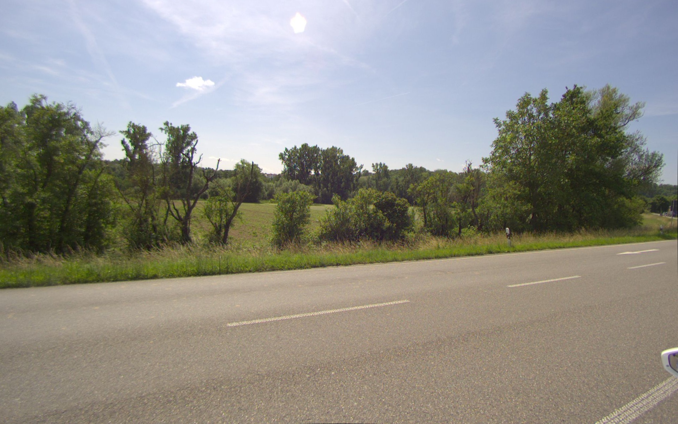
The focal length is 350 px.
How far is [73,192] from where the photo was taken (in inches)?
541

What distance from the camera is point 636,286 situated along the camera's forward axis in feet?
24.9

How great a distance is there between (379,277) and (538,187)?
3076 cm

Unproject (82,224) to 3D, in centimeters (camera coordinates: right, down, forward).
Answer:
(-1027, 39, 1378)

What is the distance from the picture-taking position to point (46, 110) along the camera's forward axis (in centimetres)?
1345

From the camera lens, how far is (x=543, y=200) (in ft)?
103

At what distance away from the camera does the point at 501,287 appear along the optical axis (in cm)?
719

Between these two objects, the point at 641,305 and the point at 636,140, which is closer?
the point at 641,305

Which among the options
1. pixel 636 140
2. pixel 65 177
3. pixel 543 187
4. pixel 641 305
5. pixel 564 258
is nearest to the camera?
pixel 641 305

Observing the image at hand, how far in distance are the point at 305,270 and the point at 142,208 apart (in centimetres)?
1023

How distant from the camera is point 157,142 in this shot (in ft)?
46.2

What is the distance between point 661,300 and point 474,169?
23.5 meters

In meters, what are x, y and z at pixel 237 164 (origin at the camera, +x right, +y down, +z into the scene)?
(-4.79, -2.20, 15.96)

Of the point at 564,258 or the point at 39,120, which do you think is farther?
the point at 39,120

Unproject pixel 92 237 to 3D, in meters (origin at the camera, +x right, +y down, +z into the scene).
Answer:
(-10.16, 0.89, 14.19)

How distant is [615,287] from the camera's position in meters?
7.35

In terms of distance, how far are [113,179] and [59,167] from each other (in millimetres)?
1813

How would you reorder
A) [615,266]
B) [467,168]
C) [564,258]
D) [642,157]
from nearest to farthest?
[615,266], [564,258], [467,168], [642,157]

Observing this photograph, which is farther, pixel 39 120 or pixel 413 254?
pixel 39 120

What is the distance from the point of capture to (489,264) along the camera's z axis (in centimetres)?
1049

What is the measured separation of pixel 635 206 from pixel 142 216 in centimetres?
6829

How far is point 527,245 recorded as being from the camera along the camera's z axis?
15636 millimetres

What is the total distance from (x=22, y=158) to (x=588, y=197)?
35182mm
